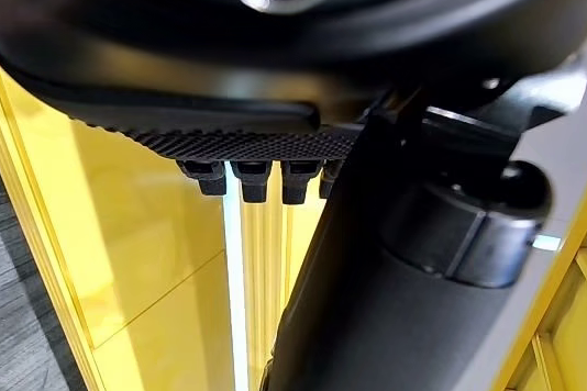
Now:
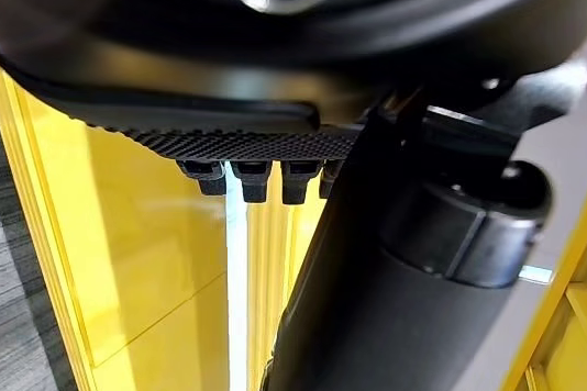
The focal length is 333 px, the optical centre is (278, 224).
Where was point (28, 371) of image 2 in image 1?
[28, 355]
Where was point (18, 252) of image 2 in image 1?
[7, 234]
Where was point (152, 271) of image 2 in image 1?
[148, 250]
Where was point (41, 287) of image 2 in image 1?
[34, 269]
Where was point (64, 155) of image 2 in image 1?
[46, 128]
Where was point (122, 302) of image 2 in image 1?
[119, 282]
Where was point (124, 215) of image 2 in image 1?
[115, 192]
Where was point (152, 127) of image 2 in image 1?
on the gripper
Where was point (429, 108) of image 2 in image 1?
on the gripper
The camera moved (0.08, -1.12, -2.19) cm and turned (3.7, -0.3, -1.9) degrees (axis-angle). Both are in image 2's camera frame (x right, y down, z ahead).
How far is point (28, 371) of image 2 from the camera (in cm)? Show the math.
Same point in image 1: (28, 355)
Lens distortion: small
Corrected for the turn = (28, 355) rotated by (-3.7, 0.3, 1.9) degrees = (19, 371)
Parallax in x = 19 − 28 = -9 px, too small to triangulate
Depth ≈ 72.4 cm
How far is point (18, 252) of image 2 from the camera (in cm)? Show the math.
Same point in image 1: (7, 234)
Lens distortion: small
Corrected for the turn = (7, 234) rotated by (-3.7, 0.3, 1.9) degrees = (9, 247)
Parallax in x = 9 − 18 = -9 px, too small to triangulate
Depth ≈ 65.4 cm
